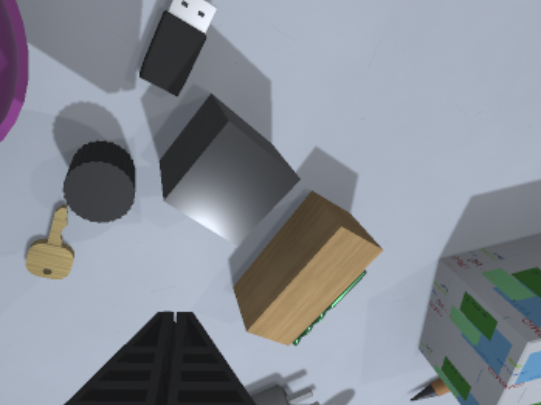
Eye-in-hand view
Measured from the camera, is the block at (223, 173) farther than the surface at (397, 89)? Write 1 for yes and 0 for no.
0
Measured from the camera, is the plug at (177, 41) farther than the key at (51, 250)? Write 1 for yes and 0 for no.
0
Measured from the camera, is the surface at (286, 390) farther than the cap at (99, 182)? Write 1 for yes and 0 for no.
1
Measured from the camera, is the surface at (405, 6) farther than the surface at (90, 331)? Write 1 for yes and 0 for no.
0
How far would I have to move to get from the cap at (99, 182) to the block at (223, 173) in a straight line?
roughly 5 cm
Given 9.2 cm, is the surface at (518, 72) nearer the camera than that? Write 1 for yes and 0 for no.
0
Give me the range from the camera to the surface at (42, 281).
roughly 17 cm
In this picture, how far from the camera is the surface at (124, 227)?
roughly 17 cm
